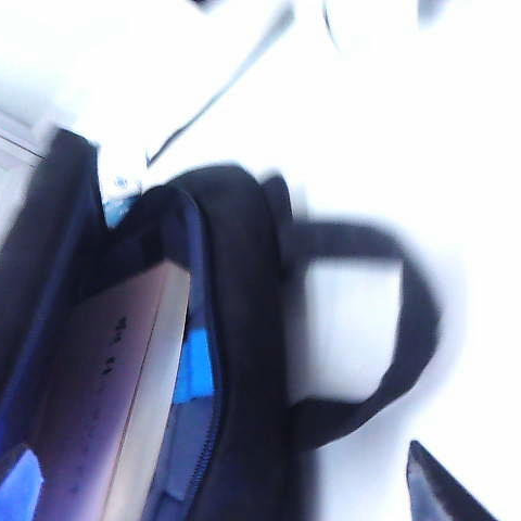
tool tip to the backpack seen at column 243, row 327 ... 15.9 cm.
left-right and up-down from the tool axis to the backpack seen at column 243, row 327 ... Left 0.8 cm; down 8.2 cm.
